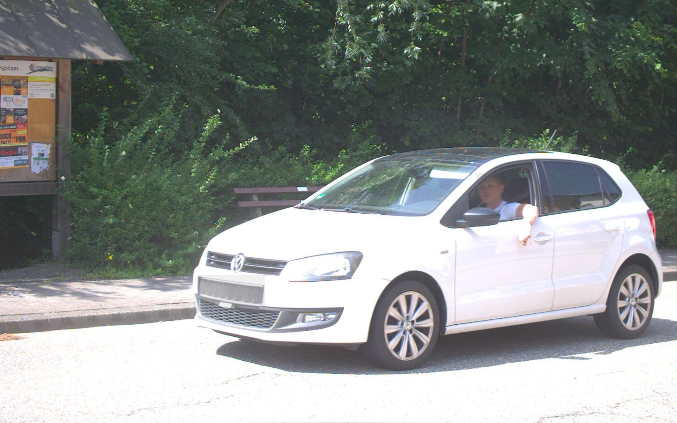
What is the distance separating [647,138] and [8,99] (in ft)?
39.6

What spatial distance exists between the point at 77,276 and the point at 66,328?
249 cm

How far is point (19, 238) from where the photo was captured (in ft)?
57.4

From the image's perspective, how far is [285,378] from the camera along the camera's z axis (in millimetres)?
7544

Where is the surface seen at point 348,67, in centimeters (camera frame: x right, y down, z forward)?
(18, -203, 1762)

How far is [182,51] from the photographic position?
1544cm

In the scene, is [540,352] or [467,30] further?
[467,30]

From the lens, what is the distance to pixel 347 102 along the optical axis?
58.7 feet

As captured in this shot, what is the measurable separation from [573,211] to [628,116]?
8764 mm

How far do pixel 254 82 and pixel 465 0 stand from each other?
147 inches

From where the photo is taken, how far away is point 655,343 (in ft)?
30.8

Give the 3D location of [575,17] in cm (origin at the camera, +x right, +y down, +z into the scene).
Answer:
(362, -285, 1827)

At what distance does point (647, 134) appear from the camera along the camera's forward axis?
2011cm

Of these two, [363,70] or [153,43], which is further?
[363,70]

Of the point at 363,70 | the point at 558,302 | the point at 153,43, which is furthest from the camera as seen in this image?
the point at 363,70

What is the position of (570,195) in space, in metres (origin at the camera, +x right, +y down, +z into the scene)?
(1.81, -0.09, 9.32)

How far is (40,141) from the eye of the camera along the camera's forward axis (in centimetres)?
1183

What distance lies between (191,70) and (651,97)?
8.52 metres

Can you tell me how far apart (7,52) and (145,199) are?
1.89m

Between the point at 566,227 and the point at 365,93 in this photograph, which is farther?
the point at 365,93

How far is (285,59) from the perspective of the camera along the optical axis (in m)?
17.8

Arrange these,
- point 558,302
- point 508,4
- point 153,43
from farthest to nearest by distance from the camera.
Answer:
point 508,4
point 153,43
point 558,302

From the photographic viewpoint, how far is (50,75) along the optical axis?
466 inches
